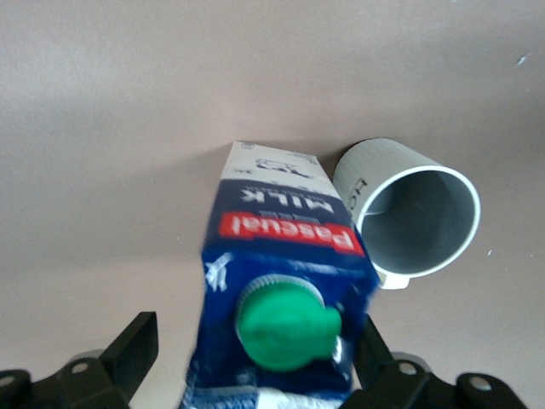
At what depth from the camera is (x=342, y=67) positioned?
0.874ft

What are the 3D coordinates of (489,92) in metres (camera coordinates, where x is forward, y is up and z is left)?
(0.278, 0.098, -0.182)

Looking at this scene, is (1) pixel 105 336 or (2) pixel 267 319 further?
(1) pixel 105 336

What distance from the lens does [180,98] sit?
10.70 inches

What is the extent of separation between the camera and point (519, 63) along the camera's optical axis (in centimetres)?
27.0

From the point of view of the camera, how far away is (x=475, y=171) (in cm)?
30.6

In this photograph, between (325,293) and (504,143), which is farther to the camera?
(504,143)

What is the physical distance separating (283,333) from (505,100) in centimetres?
29.0

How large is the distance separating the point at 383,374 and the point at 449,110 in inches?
10.00

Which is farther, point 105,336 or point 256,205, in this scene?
point 105,336

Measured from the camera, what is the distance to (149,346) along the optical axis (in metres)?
0.142

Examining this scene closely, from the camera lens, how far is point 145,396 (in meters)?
0.414

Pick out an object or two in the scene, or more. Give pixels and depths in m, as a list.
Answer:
- cup [418,212]: 0.286 m
- milk [281,256]: 0.118 m

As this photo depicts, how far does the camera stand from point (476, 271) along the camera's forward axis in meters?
0.352

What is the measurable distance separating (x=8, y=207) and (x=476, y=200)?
391 millimetres

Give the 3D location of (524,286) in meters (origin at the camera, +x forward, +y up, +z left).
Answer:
(0.363, -0.087, -0.277)

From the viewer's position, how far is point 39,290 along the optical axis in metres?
0.344

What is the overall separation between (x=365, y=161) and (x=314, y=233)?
13.0 centimetres
